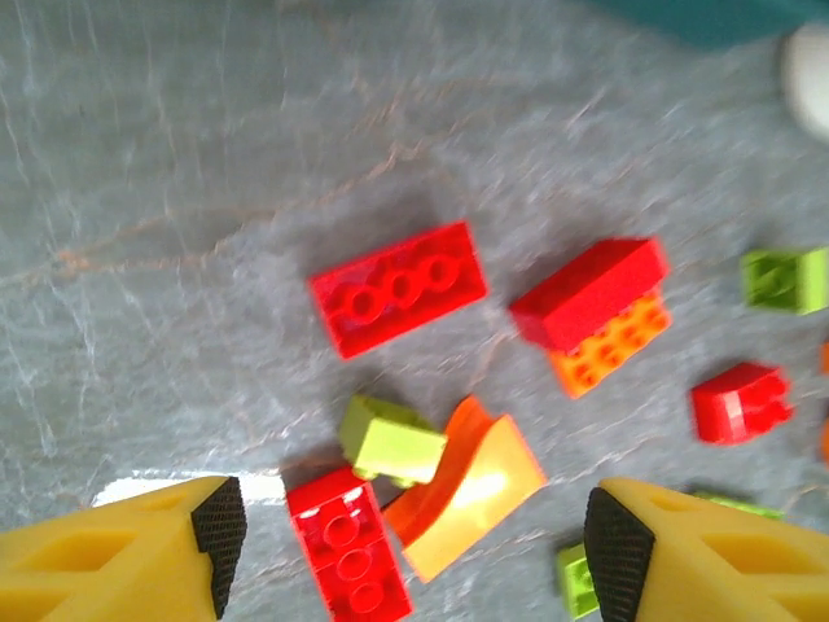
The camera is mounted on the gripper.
the lime brick located at (571,560) up/down offset (gripper frame) - Down by 0.148 m
finger-to-lime green lego located at (386,439) gap - 0.093 m
lateral correction for the lime brick located at (571,560) - Right
the lime brick located at (571,560) ahead of fingertips along the gripper's pointing direction - 0.104 m
